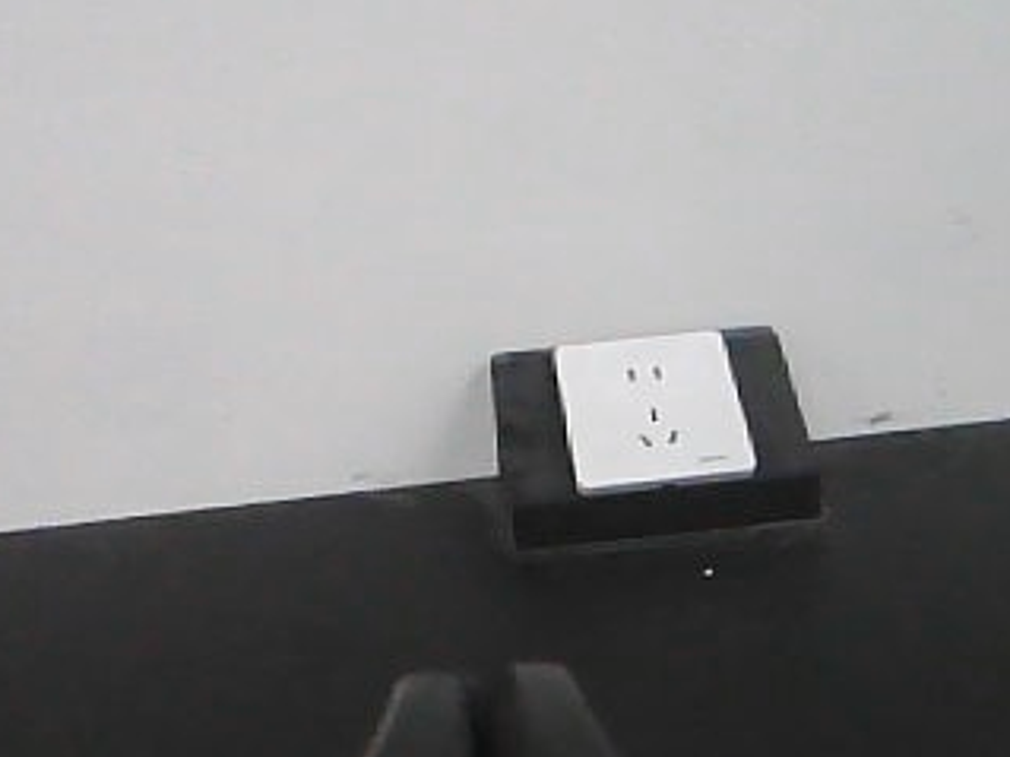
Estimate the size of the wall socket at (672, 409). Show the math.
Actual span ~ 8.6 cm
Edge pixels: (566, 422), (739, 401)
Span in pixels = sqrt((739 - 566)**2 + (422 - 401)**2) = 174 px
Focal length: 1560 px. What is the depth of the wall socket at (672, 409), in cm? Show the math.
Depth = focal length * actual span / span in pixels = 1560 * 8.6 / 174 = 77.1 cm
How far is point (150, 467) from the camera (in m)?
0.803
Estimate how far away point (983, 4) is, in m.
0.755
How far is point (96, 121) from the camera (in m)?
0.734
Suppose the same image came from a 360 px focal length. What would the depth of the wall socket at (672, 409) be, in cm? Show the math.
Depth = focal length * actual span / span in pixels = 360 * 8.6 / 174 = 17.8 cm
